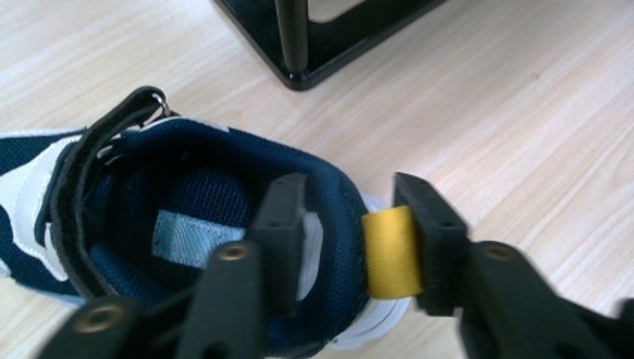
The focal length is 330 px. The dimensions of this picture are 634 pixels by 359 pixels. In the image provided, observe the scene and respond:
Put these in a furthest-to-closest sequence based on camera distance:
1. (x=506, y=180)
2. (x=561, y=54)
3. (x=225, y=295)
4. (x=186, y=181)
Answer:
(x=561, y=54)
(x=506, y=180)
(x=186, y=181)
(x=225, y=295)

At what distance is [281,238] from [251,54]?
17.9cm

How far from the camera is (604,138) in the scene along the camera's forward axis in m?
0.204

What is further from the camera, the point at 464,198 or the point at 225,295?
the point at 464,198

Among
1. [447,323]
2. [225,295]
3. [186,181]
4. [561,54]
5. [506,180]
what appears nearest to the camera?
[225,295]

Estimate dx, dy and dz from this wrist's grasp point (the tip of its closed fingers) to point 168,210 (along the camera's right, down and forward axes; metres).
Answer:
(-0.062, 0.003, 0.001)

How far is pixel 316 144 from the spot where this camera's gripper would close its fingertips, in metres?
0.093

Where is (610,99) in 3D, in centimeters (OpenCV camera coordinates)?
(19.3, -5.3, 21.2)

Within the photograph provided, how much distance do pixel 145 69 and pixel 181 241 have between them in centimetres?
15.2

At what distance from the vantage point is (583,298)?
17.7 centimetres

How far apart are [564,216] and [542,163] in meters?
0.033

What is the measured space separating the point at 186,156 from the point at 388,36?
0.174 metres

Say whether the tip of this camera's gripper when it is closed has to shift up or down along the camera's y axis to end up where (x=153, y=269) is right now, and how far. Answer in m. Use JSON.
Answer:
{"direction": "down", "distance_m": 0.024}

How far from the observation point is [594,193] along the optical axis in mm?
193

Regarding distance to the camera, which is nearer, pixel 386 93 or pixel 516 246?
pixel 516 246

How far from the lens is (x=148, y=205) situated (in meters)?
0.110

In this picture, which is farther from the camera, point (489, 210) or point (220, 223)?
point (489, 210)

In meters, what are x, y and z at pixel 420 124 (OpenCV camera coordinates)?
(0.066, -0.035, 0.206)

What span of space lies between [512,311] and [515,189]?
16.6cm

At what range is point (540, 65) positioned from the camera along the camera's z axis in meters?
0.219

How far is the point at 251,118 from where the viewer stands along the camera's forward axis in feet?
0.672

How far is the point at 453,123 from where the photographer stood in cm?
20.6

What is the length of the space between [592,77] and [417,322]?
0.201 meters

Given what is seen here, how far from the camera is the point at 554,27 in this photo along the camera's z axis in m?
0.228

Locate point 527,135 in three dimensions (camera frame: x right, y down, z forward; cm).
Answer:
(13.3, -2.8, 20.4)

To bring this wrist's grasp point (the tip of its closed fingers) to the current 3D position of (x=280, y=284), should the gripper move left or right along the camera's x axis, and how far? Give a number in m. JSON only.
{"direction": "left", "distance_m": 0.018}

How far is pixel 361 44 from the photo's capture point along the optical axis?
0.687 ft
